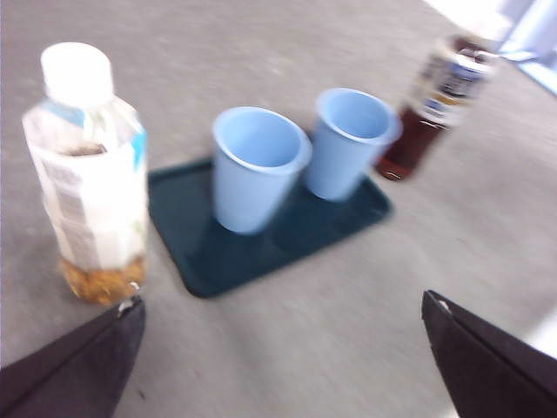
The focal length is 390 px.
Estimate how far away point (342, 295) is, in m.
0.41
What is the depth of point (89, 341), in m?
0.09
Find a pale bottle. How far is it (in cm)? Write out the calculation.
Location: (87, 173)
Endpoints: (41, 186), (146, 157)
Span in the image = √((146 − 41)² + (186 − 157)²) = 109 px
Physical span ≈ 6.4 cm
Depth = focal length × physical span / span in the image = 390 × 6.4 / 109 = 22.9 cm
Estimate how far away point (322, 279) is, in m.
0.41
